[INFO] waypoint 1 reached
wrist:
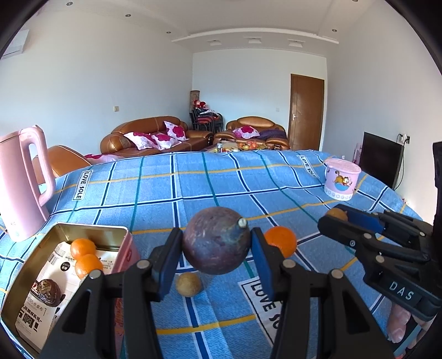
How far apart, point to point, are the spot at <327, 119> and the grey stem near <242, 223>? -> approximately 4496 mm
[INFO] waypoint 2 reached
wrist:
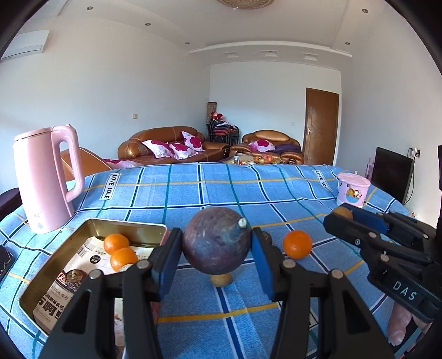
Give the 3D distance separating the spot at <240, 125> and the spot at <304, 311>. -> approximately 4522 mm
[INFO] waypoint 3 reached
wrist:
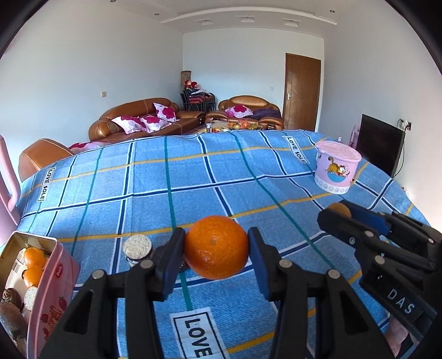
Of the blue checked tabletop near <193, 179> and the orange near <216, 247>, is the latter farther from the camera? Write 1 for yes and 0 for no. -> 0
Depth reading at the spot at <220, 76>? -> approximately 3487 mm
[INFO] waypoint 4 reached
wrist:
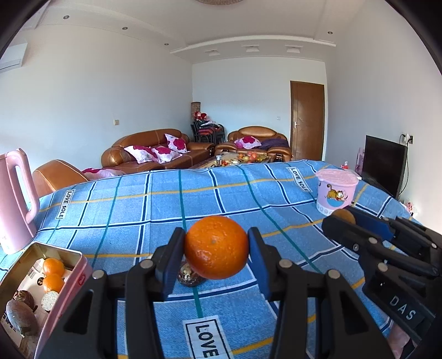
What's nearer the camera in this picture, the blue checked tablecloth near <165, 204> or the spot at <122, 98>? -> the blue checked tablecloth near <165, 204>
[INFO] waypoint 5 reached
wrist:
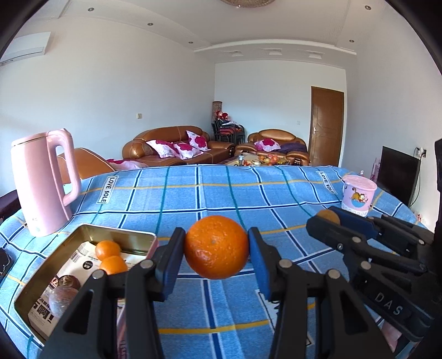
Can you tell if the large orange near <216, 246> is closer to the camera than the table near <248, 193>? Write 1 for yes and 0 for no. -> 1
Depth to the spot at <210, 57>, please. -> approximately 3458 mm
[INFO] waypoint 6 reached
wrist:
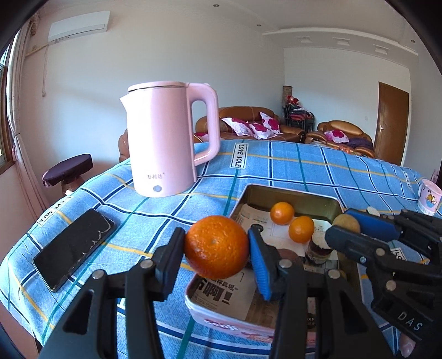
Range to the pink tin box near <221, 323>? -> approximately 95 mm
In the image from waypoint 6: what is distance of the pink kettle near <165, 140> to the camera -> approximately 281 mm
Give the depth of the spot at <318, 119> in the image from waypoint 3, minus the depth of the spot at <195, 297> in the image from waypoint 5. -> 3211 mm
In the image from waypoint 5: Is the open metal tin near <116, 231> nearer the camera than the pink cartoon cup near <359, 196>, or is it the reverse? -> the open metal tin
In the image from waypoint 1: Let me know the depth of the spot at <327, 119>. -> approximately 3242 mm
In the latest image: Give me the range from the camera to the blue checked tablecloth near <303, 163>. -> approximately 378 mm
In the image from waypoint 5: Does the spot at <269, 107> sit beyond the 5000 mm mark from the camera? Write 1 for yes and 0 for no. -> 0
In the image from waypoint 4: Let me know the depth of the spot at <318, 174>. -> approximately 315 mm
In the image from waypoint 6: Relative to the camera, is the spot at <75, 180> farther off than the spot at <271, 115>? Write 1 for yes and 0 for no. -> 0
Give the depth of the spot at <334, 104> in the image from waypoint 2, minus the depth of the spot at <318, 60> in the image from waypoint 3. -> 475 mm
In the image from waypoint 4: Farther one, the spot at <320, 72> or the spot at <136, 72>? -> the spot at <320, 72>
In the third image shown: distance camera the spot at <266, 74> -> approximately 3199 mm
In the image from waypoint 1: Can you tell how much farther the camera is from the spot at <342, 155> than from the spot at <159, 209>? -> approximately 2468 mm
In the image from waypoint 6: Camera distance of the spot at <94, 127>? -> approximately 1531 mm
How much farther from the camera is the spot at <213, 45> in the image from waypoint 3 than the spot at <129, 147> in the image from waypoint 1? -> 1003 mm
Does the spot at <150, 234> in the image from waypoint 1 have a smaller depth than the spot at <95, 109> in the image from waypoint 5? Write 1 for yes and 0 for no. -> 1
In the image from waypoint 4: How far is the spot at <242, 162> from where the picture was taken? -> approximately 1947 mm
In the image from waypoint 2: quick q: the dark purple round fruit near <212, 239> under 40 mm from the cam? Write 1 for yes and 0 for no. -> 0
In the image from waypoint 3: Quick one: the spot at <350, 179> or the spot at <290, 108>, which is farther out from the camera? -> the spot at <290, 108>
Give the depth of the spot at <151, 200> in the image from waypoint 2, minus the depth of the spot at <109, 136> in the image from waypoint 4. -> -1811 mm
